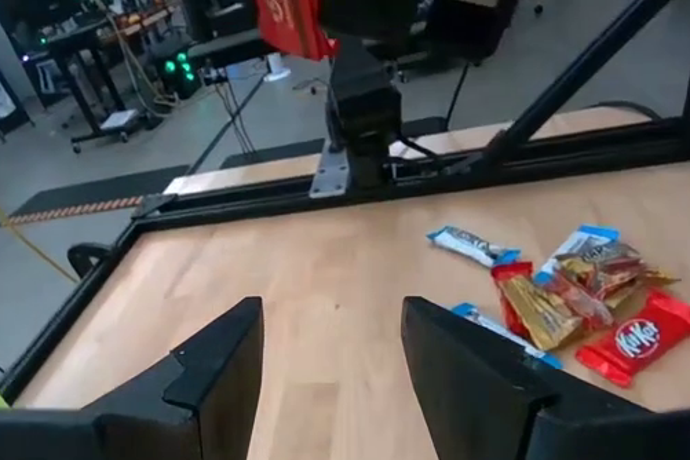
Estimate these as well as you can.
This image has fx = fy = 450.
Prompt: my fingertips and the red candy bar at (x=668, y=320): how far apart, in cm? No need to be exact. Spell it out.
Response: thirty-five centimetres

